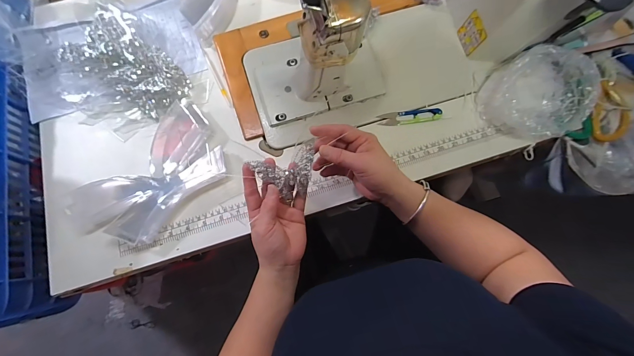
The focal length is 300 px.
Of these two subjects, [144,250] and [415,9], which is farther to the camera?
[415,9]

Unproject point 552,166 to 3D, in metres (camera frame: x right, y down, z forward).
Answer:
(0.426, -0.021, 0.546)

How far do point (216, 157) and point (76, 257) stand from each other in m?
0.246

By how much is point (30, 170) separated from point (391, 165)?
22.76 inches

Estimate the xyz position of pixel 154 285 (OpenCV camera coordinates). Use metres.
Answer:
(-0.519, 0.343, 0.967)

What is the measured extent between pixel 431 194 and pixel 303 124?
0.735 ft

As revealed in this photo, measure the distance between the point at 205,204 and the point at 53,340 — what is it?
3.772 feet

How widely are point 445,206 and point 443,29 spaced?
32.7 cm

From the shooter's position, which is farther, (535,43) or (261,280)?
(535,43)

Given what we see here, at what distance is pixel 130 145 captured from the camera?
0.492 meters

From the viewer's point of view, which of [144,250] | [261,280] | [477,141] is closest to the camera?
[261,280]

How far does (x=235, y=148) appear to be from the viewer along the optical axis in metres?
0.486

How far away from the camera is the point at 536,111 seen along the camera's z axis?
48.0 cm

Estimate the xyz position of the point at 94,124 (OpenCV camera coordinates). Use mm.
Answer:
(-364, -88, 496)

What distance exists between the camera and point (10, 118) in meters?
0.491

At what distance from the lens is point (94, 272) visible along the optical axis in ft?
1.429

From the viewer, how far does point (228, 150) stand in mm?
484

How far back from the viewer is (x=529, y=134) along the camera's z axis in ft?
1.547

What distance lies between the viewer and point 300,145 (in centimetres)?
37.9

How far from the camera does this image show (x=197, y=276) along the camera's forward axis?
1144 millimetres

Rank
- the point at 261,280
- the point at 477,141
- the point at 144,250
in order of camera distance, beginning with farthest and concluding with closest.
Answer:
1. the point at 477,141
2. the point at 144,250
3. the point at 261,280

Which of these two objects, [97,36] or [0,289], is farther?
[97,36]

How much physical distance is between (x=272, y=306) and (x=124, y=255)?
9.24 inches
